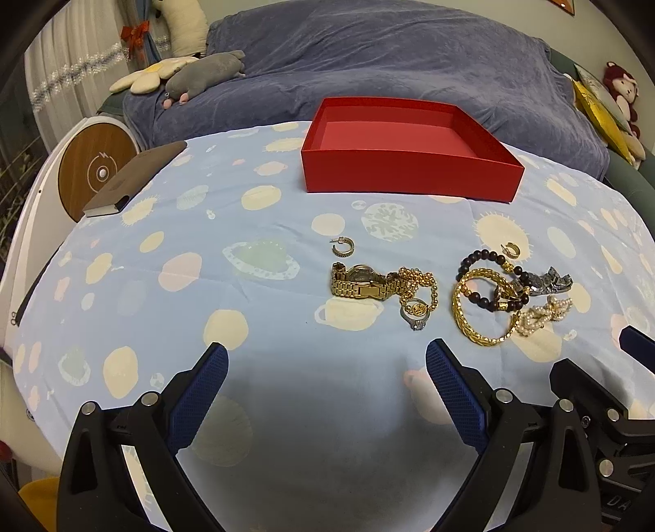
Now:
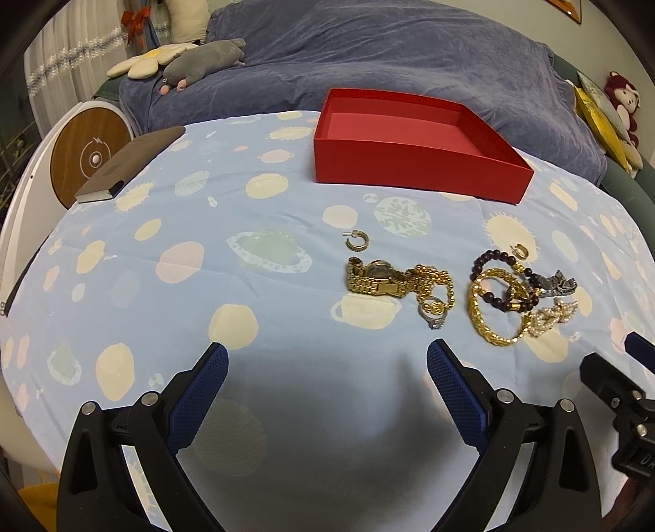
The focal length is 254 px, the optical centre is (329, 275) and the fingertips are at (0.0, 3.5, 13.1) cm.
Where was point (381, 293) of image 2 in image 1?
[364, 296]
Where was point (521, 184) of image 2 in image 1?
[513, 183]
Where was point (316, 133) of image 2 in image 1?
[305, 145]
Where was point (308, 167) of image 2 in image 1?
[300, 177]
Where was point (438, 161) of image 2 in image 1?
[428, 164]
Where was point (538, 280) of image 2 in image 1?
[529, 279]
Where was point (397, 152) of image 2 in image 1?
[387, 159]
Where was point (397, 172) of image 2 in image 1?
[388, 178]
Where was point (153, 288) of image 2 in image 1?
[155, 296]
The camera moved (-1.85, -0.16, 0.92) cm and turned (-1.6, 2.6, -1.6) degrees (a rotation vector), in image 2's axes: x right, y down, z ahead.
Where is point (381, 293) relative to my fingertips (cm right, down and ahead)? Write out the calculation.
Match in image 1: (364, 296)
Lens distortion: small
With the camera's turn undone = (364, 296) rotated by (1.6, -2.6, 1.6) degrees = (352, 290)
Disparity in x = 352 - 381 = -29 px
Pixels from centre = 352 - 329 = 23 px
Depth = (focal length * move right - pixels from centre * move ahead) / disparity = (254 * (-1.85) - 23 * 0.92) / (-29) = (-469.9 - 21.16) / (-29) = -491.06 / (-29) = 16.9 cm
Right of the camera = (x - centre x) * depth / focal length = (381 - 329) * 16.9 / 254 = 3.5 cm
Down from the camera = (y - centre y) * depth / focal length = (293 - 275) * 16.9 / 254 = 1.2 cm
From the fingertips = (right, down, depth) - fingertips = (3.5, 1.2, 16.9) - (0.0, 3.5, 13.1) = (3.5, -2.3, 3.8) cm
Between the fingers? no
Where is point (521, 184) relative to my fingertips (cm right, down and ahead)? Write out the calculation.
Match in image 1: (513, 183)
Lens distortion: too large to triangulate
Depth: about 20.6 cm
Right of the camera: about 21.2 cm
Down from the camera: about -9.9 cm
From the fingertips = (right, down, depth) - fingertips = (21.2, -9.9, 20.6) - (0.0, 3.5, 13.1) = (21.2, -13.4, 7.5) cm
Between the fingers? no
